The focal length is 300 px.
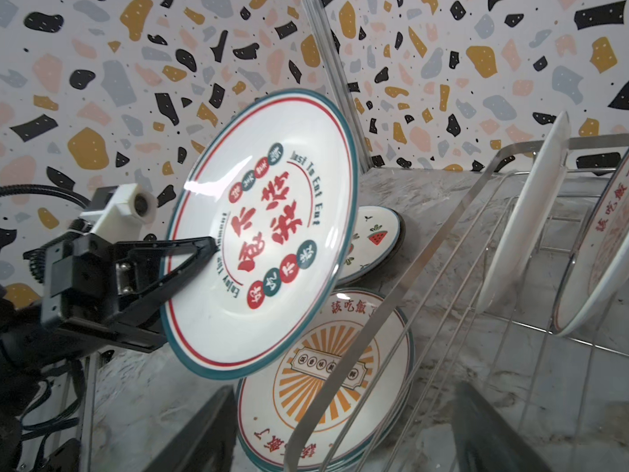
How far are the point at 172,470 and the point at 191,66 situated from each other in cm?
69.8

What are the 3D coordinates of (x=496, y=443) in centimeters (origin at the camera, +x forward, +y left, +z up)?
(6.5, -4.2, -4.4)

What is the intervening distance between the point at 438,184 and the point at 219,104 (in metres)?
0.49

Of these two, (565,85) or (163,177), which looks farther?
(163,177)

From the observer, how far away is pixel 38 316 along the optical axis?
0.25m

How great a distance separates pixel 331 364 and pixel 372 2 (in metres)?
0.64

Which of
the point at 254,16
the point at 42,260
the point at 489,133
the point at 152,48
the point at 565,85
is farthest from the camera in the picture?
the point at 254,16

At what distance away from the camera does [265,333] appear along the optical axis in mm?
193

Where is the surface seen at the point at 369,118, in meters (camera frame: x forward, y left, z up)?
(0.771, -0.148, 0.290)

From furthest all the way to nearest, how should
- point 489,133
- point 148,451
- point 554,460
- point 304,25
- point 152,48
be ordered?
point 304,25
point 152,48
point 489,133
point 148,451
point 554,460

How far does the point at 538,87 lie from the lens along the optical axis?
1.440ft

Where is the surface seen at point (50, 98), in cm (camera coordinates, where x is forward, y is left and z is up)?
(53.4, 42.7, 21.3)

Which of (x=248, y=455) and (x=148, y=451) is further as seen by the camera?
(x=148, y=451)

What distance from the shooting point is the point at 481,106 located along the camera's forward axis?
1.730 ft

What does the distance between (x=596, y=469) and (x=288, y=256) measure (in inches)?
9.71

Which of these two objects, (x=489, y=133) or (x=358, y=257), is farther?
(x=489, y=133)

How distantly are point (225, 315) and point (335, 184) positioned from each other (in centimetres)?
12.1

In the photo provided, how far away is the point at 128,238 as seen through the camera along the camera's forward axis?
308 mm

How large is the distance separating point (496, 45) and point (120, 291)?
0.59 m

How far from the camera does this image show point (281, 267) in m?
0.21

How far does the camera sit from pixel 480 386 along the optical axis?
25.9 centimetres

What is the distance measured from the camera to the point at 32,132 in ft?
1.74

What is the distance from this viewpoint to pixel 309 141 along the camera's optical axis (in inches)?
8.76
